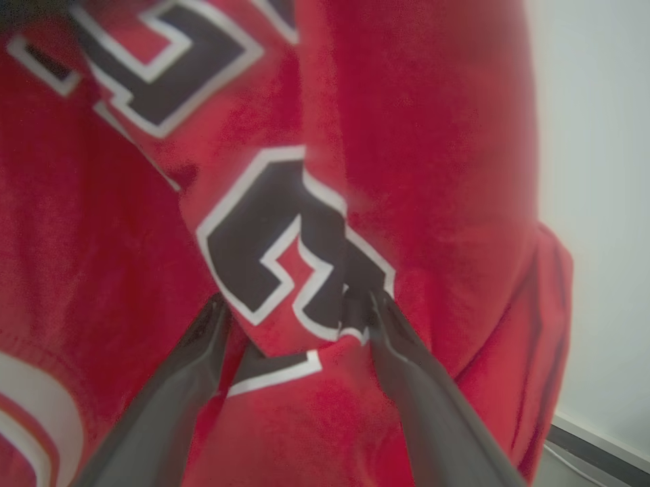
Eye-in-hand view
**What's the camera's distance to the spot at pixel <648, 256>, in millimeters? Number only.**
456

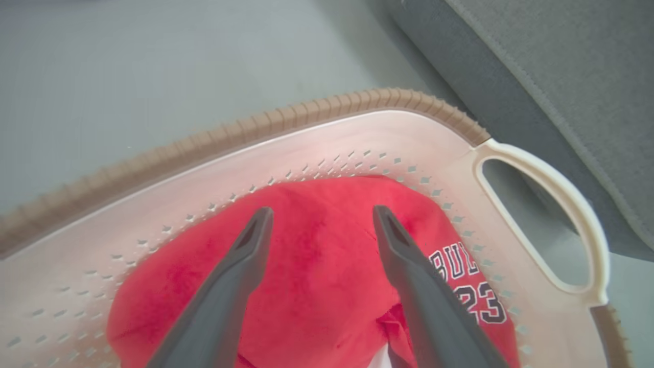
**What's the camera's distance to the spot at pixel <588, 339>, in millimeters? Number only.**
126

